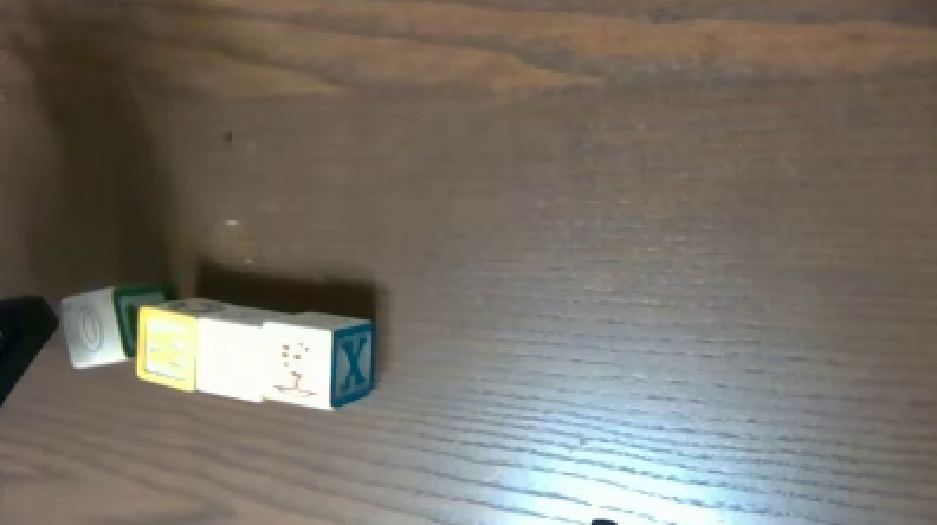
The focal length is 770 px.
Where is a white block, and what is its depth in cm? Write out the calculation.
Location: (318, 353)
Endpoints: (268, 360), (372, 360)
Size in pixels = 372 - 268 = 104 px
Real size ≈ 3.8 cm
Depth = focal length * real size / size in pixels = 770 * 3.8 / 104 = 28.1 cm
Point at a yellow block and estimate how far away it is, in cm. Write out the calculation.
Location: (171, 329)
Endpoints: (164, 385), (170, 312)
Size in pixels = sqrt((170 - 164)^2 + (385 - 312)^2) = 73 px
Real size ≈ 3.0 cm
Depth = focal length * real size / size in pixels = 770 * 3.0 / 73 = 31.6 cm
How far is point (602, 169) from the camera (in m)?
0.27
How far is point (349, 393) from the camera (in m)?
0.29
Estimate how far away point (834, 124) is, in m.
0.24
